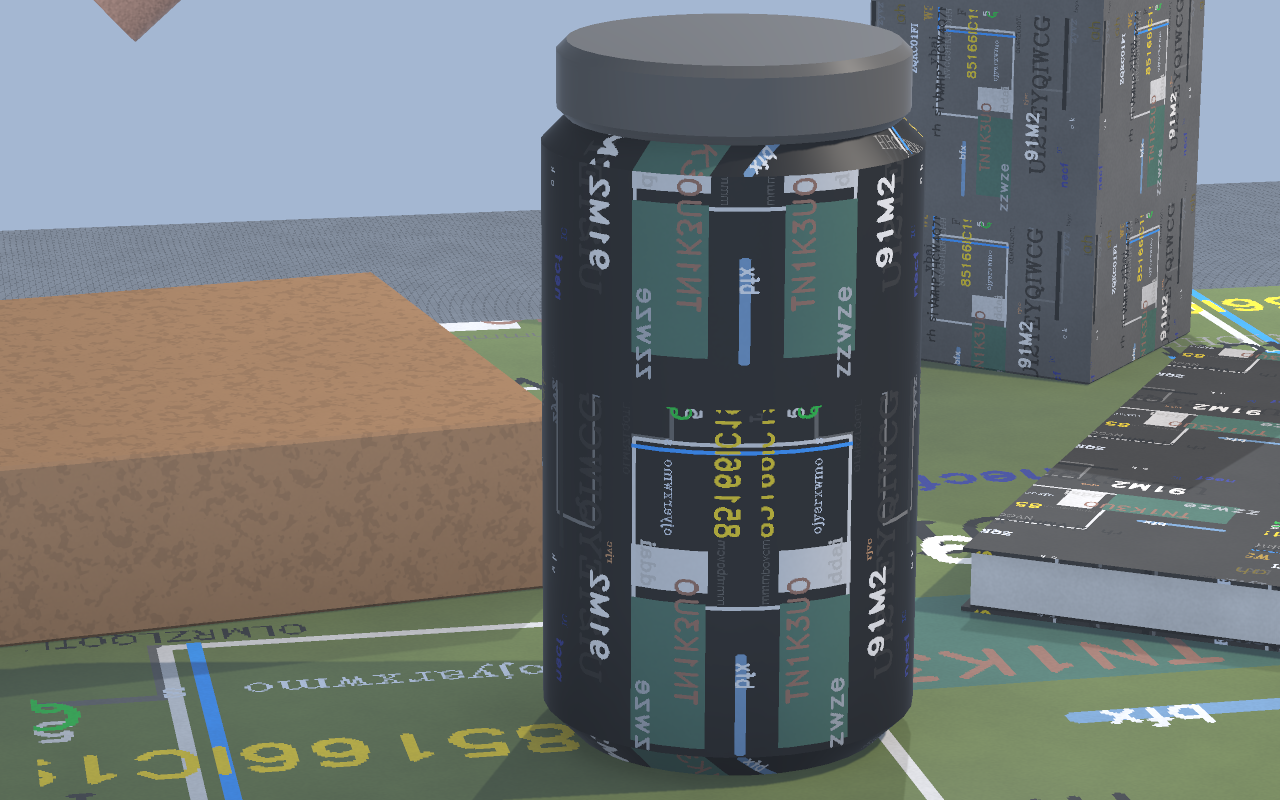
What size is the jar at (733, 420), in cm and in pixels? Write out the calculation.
Real size ≈ 15.2 cm
Endpoints: (733, 13), (733, 775)
Size in the image = 775 − 13 = 762 px
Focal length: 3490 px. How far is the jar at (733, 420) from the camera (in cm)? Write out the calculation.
Depth = focal length × real size / size in the image = 3490 × 15.2 / 762 = 69.6 cm
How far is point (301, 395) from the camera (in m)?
0.808
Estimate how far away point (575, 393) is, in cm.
67.5
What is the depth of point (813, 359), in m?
0.661
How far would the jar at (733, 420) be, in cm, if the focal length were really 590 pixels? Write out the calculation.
Depth = focal length × real size / size in the image = 590 × 15.2 / 762 = 11.8 cm
